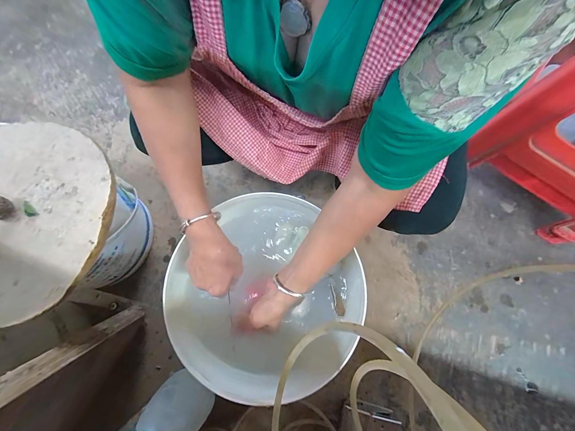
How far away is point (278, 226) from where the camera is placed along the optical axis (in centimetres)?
45.3

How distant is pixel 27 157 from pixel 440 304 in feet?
2.89

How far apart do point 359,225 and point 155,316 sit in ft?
1.86

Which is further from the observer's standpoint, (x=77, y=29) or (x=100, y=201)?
(x=77, y=29)

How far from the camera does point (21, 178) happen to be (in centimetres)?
39.0

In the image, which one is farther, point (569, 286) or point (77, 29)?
point (77, 29)

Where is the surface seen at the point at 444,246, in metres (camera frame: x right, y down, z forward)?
(0.406, 0.080, 0.654)

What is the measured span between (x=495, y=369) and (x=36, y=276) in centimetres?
91.6

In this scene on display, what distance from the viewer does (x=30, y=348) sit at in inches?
17.03

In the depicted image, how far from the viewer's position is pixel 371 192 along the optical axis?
0.29m

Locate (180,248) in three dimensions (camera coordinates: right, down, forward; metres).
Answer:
(-0.159, 0.050, 0.376)

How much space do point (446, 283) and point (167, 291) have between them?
24.90 inches

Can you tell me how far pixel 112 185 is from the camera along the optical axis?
14.83 inches

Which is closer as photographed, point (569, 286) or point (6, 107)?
point (569, 286)

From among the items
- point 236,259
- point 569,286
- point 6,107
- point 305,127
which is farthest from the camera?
point 6,107

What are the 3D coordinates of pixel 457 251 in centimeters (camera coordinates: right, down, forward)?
(44.0, 9.4, 65.2)

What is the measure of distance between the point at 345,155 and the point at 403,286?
0.44m

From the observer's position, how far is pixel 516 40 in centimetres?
13.6

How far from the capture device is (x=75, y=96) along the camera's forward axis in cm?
75.9

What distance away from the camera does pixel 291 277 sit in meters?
0.36

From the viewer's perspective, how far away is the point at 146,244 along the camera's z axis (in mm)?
633

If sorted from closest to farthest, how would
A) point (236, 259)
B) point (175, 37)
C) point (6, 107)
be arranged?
point (175, 37)
point (236, 259)
point (6, 107)

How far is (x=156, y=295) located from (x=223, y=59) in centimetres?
56.9
